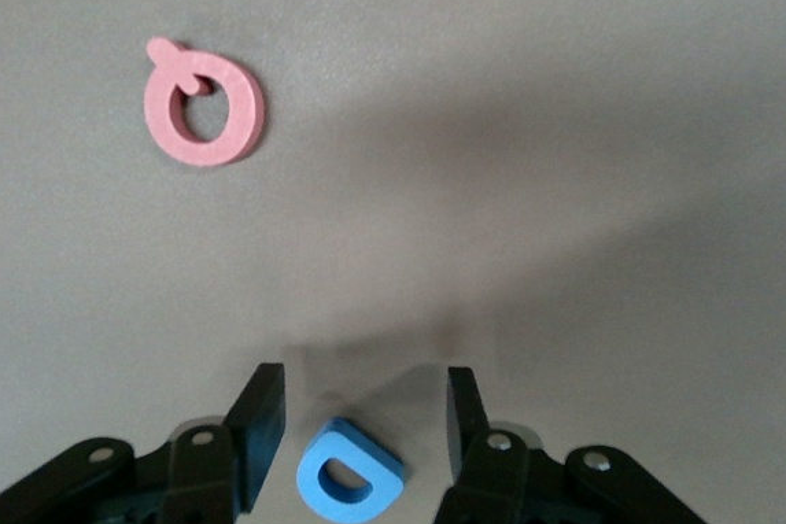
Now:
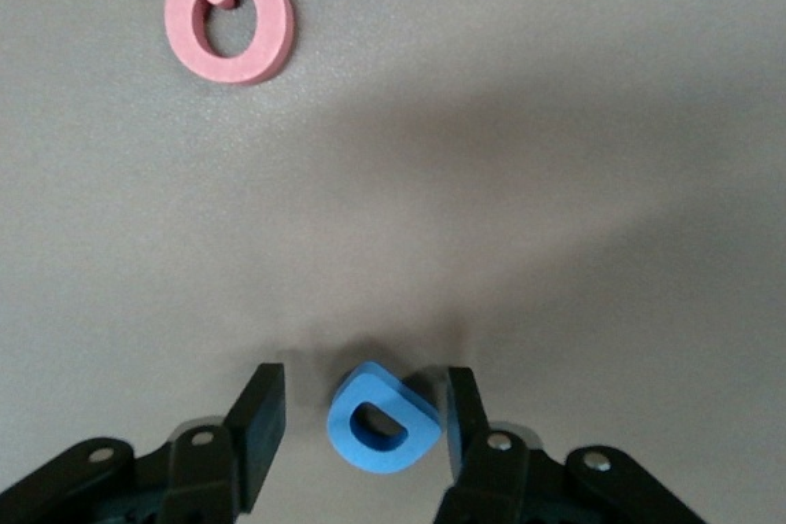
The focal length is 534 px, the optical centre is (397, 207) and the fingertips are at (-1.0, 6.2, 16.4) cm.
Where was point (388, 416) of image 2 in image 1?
[354, 471]
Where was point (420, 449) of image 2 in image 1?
[384, 502]
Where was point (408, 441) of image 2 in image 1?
[372, 494]
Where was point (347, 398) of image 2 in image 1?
[316, 453]
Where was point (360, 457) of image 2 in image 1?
[327, 509]
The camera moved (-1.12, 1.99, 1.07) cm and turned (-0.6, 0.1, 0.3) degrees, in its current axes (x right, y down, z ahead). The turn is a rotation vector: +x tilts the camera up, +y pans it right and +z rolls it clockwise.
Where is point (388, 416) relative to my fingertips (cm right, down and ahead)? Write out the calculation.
Match in image 1: (354, 471)
Lens distortion: small
Without the rotation = (354, 471) rotated by (0.6, -0.1, -0.3) degrees = (355, 464)
Shift in y = 464 - 416 = 48 px
Pixels from centre = 464 - 207 = 257 px
Depth = (focal length * move down - pixels from centre * move ahead) / shift = (534 * 1.99 - 257 * 1.07) / 48 = (1062.66 - 274.99) / 48 = 787.67 / 48 = 16.4 cm
Right of the camera = (x - centre x) * depth / focal length = (388 - 397) * 16.4 / 534 = -0.3 cm
Down from the camera = (y - centre y) * depth / focal length = (416 - 207) * 16.4 / 534 = 6.4 cm
Offset = (right, down, depth) - fingertips = (-0.3, 6.4, 16.4) - (-1.0, 6.2, 16.4) = (0.7, 0.2, 0.0) cm
Would closing now pinch that exact spot? yes
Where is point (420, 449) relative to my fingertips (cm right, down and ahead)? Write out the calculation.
Match in image 1: (384, 502)
Lens distortion: small
Without the rotation = (384, 502) rotated by (0.6, -0.1, -0.3) degrees = (385, 495)
Shift in y = 495 - 449 = 46 px
Pixels from centre = 495 - 207 = 288 px
Depth = (focal length * move down - pixels from centre * move ahead) / shift = (534 * 1.99 - 288 * 1.07) / 46 = (1062.66 - 308.16) / 46 = 754.5 / 46 = 16.4 cm
Right of the camera = (x - centre x) * depth / focal length = (420 - 397) * 16.4 / 534 = 0.7 cm
Down from the camera = (y - centre y) * depth / focal length = (449 - 207) * 16.4 / 534 = 7.4 cm
Offset = (right, down, depth) - fingertips = (0.7, 7.4, 16.4) - (-1.0, 6.2, 16.4) = (1.7, 1.2, 0.0) cm
Would closing now pinch that exact spot? maybe
